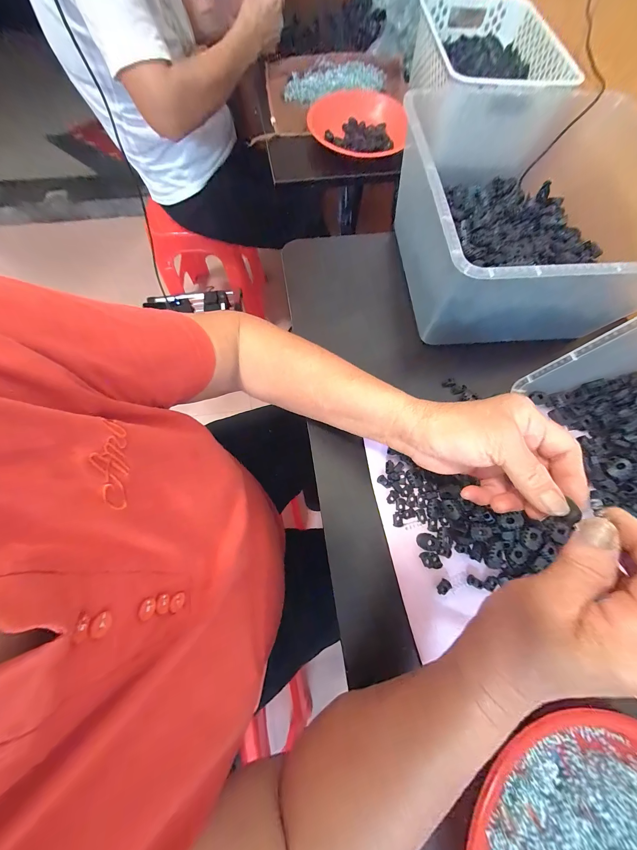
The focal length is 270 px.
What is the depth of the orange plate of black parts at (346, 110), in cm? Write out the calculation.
Opposite edges: (306, 123), (407, 123)
Actual size ≈ 19.0 cm
Size in the image = 407 − 306 = 101 px
Depth = focal length × actual size / size in the image = 270 × 19.0 / 101 = 50.8 cm
